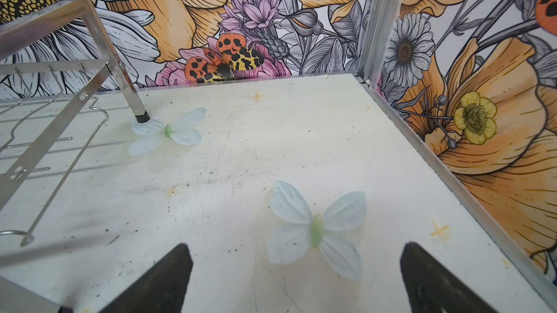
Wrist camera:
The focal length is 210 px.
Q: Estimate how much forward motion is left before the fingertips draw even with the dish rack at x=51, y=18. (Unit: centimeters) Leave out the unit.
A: 14.4
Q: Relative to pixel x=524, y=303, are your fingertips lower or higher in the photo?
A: Higher.
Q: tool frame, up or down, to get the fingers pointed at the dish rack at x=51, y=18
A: up
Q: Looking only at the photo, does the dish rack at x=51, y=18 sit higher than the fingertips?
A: Yes.
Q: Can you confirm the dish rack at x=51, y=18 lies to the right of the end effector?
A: No.
